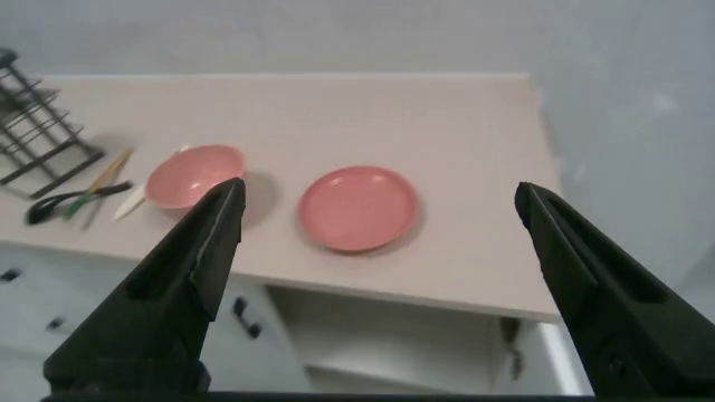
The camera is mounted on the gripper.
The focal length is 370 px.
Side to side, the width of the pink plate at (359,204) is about 0.18 m.
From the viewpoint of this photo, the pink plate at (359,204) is 0.57 m away.
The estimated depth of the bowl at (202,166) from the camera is 0.60 m.
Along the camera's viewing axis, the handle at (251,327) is 0.64 m out.
